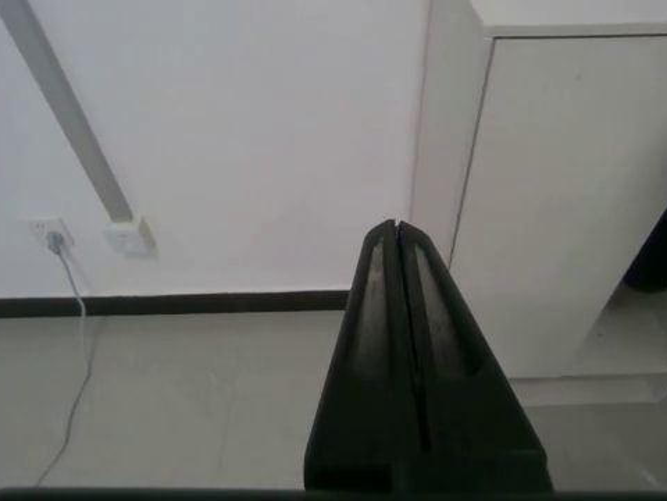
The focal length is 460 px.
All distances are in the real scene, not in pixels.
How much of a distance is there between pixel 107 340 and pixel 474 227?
0.843 meters

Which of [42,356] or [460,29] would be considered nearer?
[460,29]

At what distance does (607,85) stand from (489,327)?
36.0 centimetres

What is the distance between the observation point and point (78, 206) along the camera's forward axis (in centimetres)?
82.5

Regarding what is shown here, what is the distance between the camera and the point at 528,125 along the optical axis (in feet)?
1.317

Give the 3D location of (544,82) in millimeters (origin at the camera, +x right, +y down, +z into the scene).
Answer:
(175, -140, 372)

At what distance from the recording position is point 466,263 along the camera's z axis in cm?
53.2

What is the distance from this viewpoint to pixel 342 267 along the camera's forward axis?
3.045 ft

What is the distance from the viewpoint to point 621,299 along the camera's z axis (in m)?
0.855

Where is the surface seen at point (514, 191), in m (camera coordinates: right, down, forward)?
(0.184, -0.060, 0.456)

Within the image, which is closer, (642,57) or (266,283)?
(642,57)

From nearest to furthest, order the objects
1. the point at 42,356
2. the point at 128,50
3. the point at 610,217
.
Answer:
the point at 610,217
the point at 128,50
the point at 42,356

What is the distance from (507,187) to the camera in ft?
1.482

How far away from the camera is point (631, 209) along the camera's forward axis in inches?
18.77

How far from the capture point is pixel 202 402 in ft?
2.945

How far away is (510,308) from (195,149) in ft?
1.746

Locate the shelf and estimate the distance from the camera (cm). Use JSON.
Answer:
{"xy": [628, 338], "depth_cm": 80.4}

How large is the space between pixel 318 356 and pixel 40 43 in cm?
68.6
